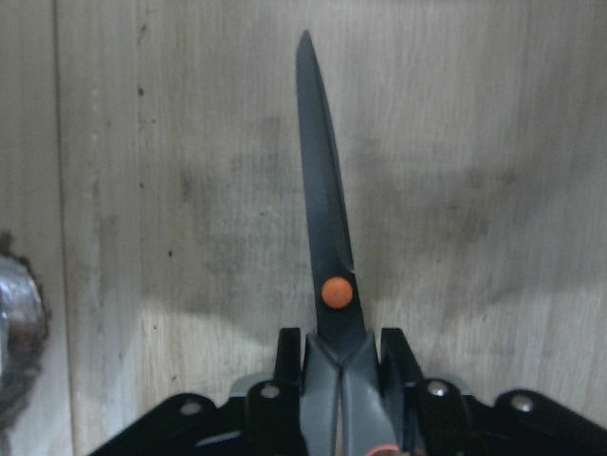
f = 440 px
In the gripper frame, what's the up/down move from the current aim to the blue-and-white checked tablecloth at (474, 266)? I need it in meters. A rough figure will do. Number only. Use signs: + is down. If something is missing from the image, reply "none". none
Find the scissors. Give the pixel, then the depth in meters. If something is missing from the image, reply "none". (324, 229), 0.14 m
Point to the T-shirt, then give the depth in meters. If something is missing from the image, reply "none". none
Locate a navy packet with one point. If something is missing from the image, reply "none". none
